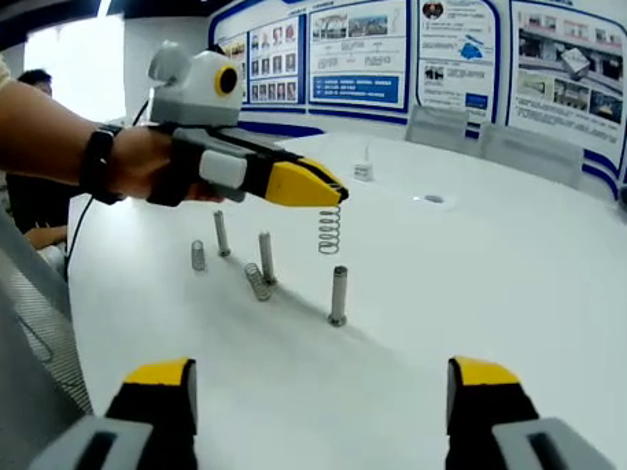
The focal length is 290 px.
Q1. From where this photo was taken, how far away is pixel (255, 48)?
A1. Depth: 3147 millimetres.

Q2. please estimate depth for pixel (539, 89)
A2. It's about 1326 millimetres away.

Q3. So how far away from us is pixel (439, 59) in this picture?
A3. Around 1771 millimetres.

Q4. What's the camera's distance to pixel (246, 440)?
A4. 151 millimetres, roughly.

